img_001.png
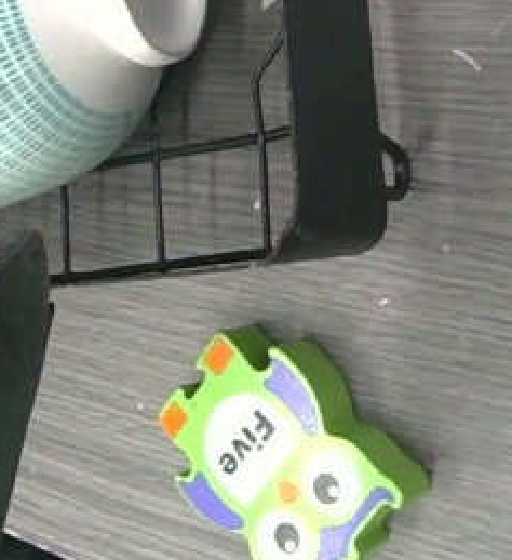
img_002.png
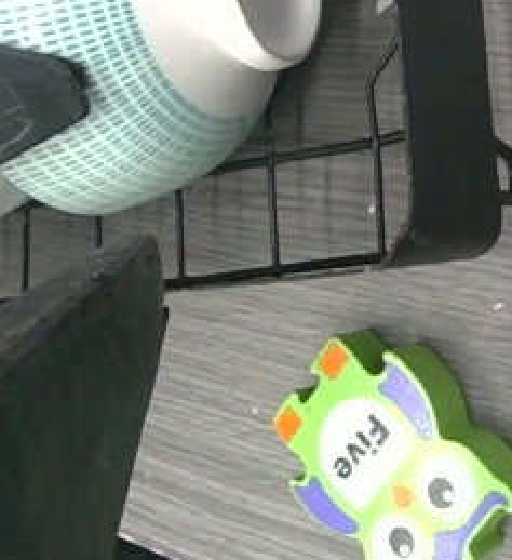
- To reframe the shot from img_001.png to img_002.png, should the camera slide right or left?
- left
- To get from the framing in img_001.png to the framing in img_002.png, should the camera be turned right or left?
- left
